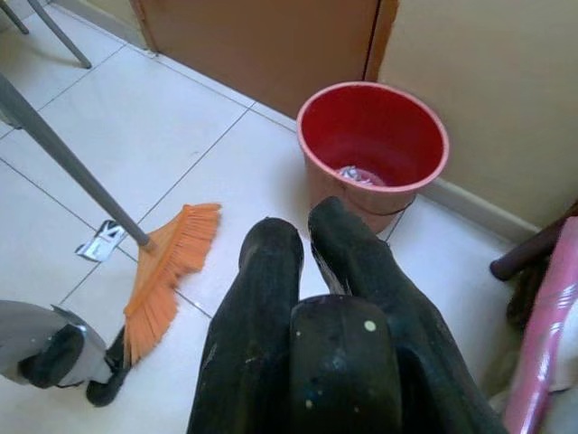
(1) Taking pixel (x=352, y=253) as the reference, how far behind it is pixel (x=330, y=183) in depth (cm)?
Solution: 62.4 cm
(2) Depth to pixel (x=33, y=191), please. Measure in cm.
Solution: 98.7 cm
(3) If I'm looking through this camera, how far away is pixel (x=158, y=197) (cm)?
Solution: 95.8 cm
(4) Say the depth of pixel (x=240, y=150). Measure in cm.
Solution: 102.9 cm
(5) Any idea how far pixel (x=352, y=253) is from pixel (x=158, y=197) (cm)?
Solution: 95.4 cm
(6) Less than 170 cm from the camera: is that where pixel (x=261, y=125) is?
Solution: yes
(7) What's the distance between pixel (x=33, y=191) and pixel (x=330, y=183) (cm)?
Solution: 82.6 cm
